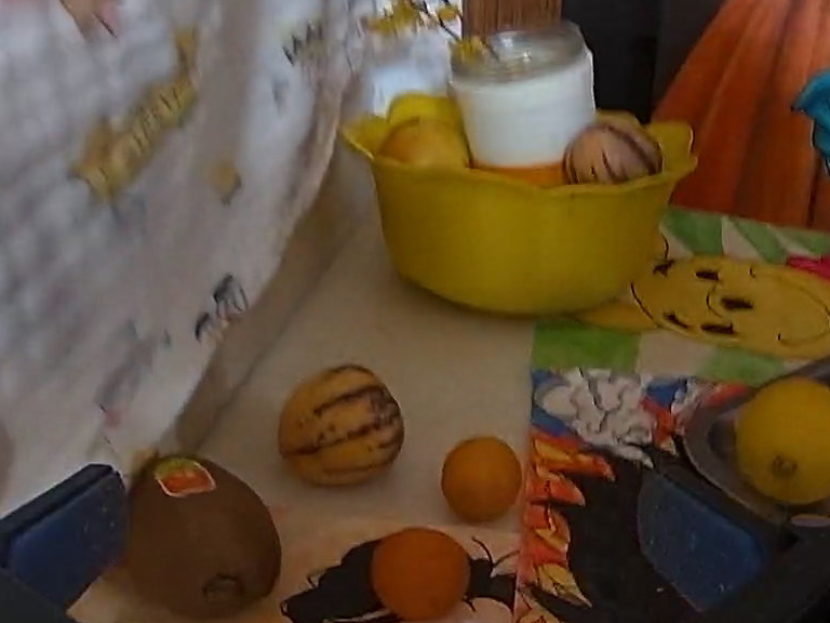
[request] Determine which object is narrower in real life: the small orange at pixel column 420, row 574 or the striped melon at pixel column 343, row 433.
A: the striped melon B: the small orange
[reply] B: the small orange
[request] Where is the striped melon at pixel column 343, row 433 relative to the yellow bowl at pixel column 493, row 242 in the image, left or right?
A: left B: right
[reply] A: left
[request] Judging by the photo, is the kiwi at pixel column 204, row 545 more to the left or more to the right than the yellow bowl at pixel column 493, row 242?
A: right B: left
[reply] B: left
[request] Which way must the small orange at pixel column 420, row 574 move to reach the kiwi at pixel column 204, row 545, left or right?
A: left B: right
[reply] A: left
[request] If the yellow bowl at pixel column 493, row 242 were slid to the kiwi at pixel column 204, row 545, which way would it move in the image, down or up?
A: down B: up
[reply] A: down
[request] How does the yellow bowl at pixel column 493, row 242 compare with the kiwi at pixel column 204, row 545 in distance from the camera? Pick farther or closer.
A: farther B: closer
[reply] A: farther
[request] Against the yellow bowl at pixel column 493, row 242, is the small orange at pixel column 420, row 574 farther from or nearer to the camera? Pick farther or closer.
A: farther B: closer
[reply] B: closer
